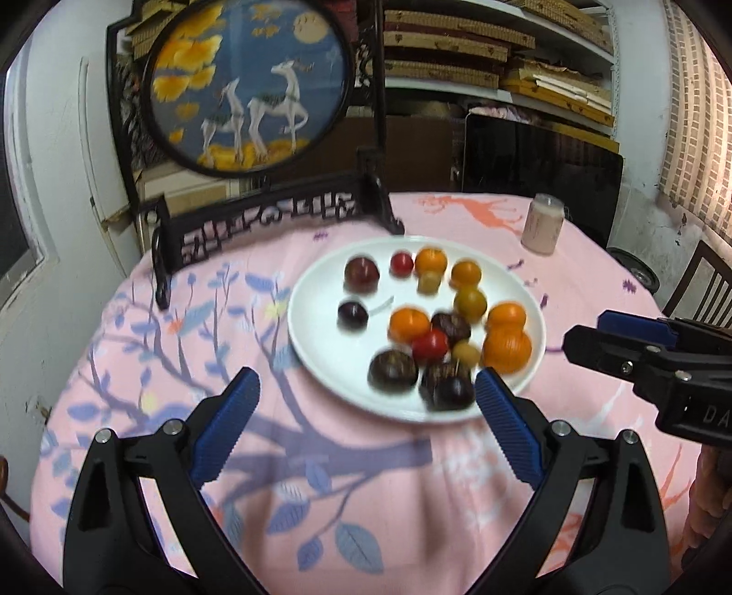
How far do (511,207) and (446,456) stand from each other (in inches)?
22.39

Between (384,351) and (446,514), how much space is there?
5.46 inches

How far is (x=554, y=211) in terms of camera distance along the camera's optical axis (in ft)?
1.190

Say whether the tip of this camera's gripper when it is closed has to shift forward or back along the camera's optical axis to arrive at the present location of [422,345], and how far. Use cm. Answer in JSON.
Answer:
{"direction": "forward", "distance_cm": 9.5}

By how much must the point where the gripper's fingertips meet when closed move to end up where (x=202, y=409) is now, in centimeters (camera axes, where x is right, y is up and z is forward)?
(-5.5, -0.6, -5.2)

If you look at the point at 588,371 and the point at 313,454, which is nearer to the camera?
the point at 313,454

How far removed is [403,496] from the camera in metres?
0.156

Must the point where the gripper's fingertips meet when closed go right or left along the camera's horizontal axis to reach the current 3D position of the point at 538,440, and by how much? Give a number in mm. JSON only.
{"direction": "right", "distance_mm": 52}

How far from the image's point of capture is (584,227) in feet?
3.696

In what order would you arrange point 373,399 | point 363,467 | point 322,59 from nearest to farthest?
1. point 363,467
2. point 373,399
3. point 322,59

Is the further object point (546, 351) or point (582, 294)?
point (582, 294)

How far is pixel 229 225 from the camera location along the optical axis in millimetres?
379

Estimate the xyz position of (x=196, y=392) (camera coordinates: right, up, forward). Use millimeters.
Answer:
(-160, -97, 219)

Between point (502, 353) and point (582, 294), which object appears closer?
point (502, 353)

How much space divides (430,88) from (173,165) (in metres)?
1.145

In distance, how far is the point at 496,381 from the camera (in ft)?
0.322

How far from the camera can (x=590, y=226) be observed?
112.0cm

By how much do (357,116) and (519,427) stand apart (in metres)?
1.145

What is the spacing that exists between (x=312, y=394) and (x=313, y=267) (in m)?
0.145

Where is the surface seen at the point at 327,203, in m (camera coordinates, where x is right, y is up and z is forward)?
(-0.063, 0.143, 0.446)

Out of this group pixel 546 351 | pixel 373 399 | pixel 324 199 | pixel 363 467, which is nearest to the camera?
pixel 363 467

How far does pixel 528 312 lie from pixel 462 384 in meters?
0.143

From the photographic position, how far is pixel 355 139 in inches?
39.54

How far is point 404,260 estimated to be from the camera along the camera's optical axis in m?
0.335

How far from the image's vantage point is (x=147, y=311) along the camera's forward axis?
0.307m

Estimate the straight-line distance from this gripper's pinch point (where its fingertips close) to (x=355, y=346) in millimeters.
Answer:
134

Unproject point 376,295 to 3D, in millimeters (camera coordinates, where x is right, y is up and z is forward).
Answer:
(12, -6, 321)
